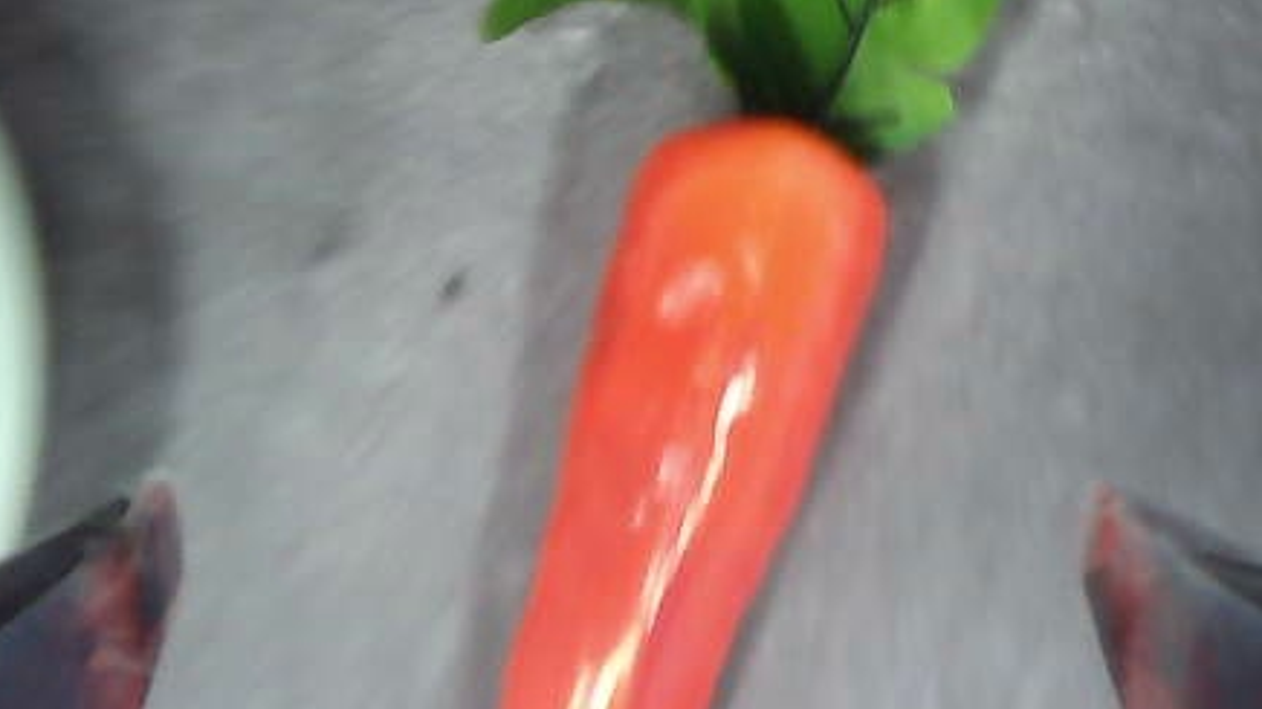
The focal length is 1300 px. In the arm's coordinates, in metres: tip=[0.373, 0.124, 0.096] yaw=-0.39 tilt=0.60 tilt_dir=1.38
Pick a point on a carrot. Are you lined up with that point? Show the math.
Carrot: pixel (690, 449)
Where the gripper would land if lowered straight down: (681, 529)
Gap right in the image ≈ 0.002 m
Gap up in the image ≈ 0.012 m
Image right, in the arm's axes = (cos(yaw), sin(yaw)) = (cos(-0.39), sin(-0.39)) = (0.925, -0.380)
Image up, in the arm's axes = (-sin(yaw), cos(yaw)) = (0.380, 0.925)
Move = gap right × image right + gap up × image up = 0.002 × (0.925, -0.380) + 0.012 × (0.380, 0.925) = (0.006, 0.010) m
Target = tip + move = (0.373, 0.124) + (0.006, 0.010) = (0.379, 0.134) m
Distance to move = √(0.006² + 0.010²) = 0.012 m
Lined up (within 0.02 m)? 0.012 < 0.02, so yes
